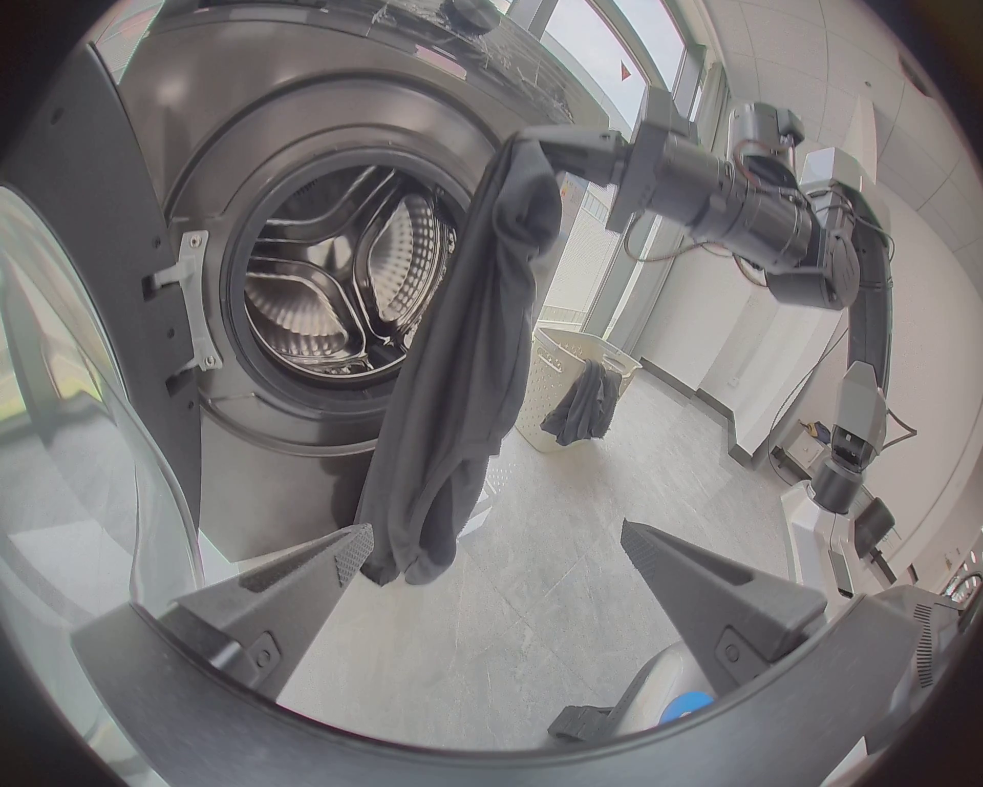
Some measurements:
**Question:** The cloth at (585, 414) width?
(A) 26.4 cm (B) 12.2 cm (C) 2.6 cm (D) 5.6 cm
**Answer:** A

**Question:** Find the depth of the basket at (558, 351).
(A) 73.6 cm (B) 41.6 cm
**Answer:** A

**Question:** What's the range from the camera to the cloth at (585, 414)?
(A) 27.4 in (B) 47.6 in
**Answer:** A

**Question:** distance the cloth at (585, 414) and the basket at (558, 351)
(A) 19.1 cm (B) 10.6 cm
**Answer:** A

